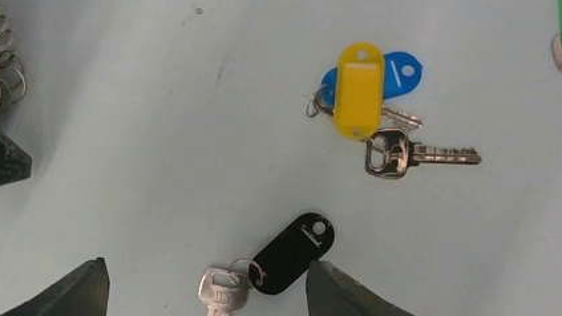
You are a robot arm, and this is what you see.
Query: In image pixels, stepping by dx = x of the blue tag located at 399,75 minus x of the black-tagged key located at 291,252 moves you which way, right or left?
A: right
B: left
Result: A: right
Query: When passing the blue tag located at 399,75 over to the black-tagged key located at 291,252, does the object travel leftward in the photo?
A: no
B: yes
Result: B: yes
